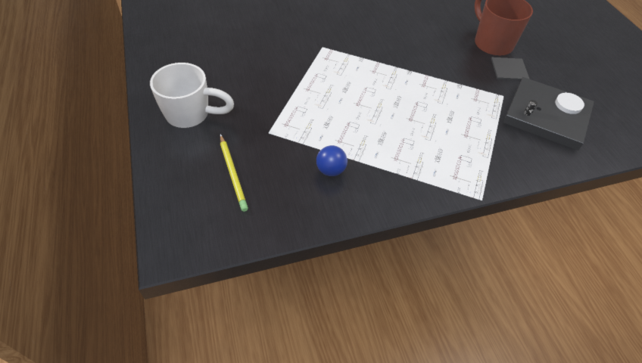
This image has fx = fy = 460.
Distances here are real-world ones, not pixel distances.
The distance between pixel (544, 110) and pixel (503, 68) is 0.11 m.
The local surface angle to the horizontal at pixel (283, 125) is 0 degrees.
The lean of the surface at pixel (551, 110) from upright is 90 degrees.
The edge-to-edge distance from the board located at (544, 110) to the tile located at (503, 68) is 0.01 m.
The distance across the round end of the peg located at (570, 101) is 0.04 m.
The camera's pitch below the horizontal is 53 degrees.
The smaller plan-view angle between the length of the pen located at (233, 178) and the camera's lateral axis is 70 degrees.
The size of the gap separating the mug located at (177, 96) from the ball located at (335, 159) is 0.14 m.
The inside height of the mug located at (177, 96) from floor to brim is 0.06 m.
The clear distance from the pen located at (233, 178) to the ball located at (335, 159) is 0.10 m.
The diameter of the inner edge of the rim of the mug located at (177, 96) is 0.07 m.
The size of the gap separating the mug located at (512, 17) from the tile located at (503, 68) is 0.01 m.
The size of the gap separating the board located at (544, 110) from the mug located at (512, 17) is 0.07 m.
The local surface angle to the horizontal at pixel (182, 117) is 83 degrees.
